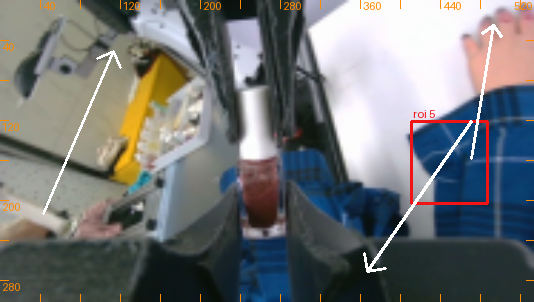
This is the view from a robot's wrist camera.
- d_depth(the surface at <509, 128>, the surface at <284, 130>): 6.0 inches
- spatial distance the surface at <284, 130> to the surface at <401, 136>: 13.1 inches
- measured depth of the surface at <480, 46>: 13.5 inches
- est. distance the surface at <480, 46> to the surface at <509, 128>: 5.5 inches
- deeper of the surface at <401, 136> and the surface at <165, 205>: The surface at <165, 205>
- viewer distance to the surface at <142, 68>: 118.5 inches
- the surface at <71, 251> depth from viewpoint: 1.3 inches
